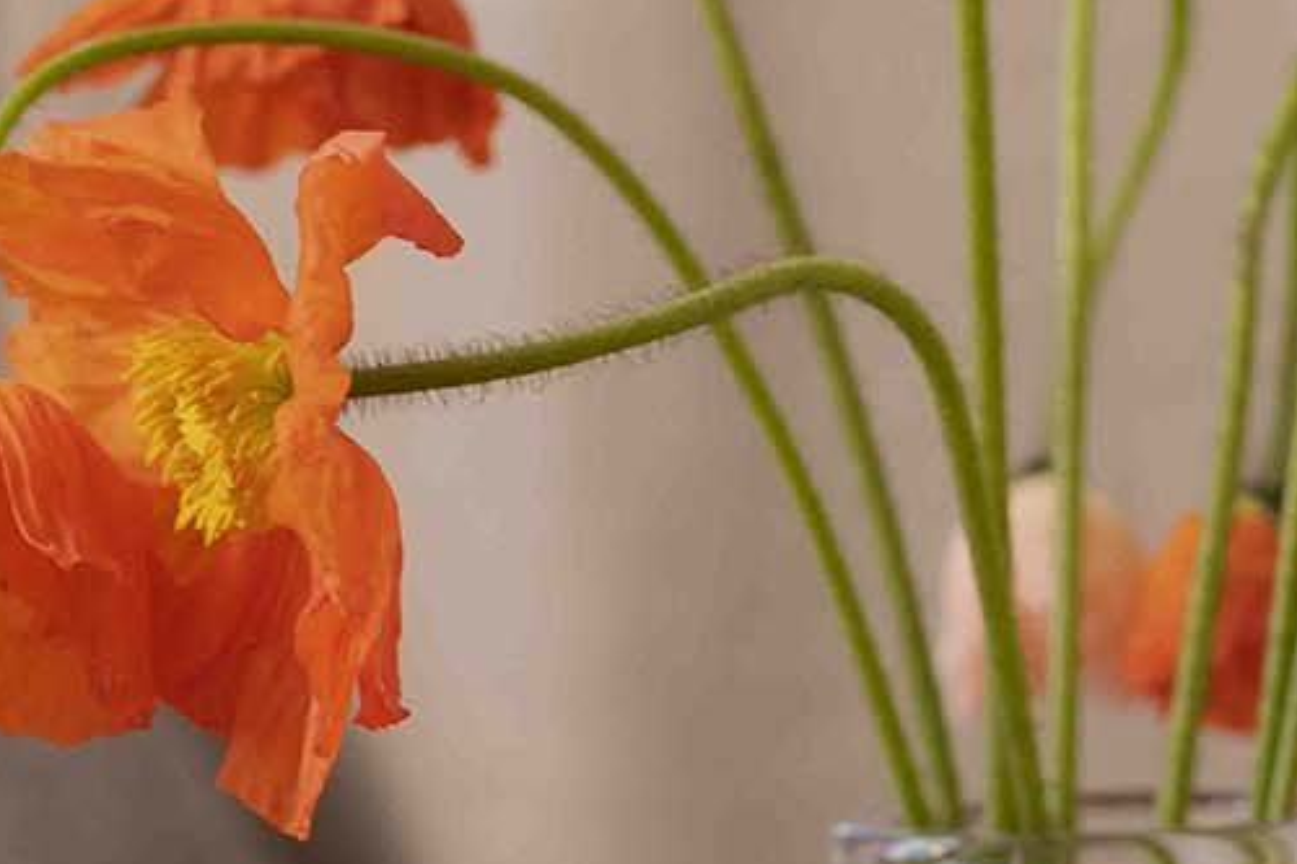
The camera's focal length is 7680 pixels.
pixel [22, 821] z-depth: 126 cm
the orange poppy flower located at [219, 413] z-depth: 80 cm
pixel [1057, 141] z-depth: 126 cm
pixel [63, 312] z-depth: 81 cm
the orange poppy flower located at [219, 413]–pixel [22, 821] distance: 47 cm
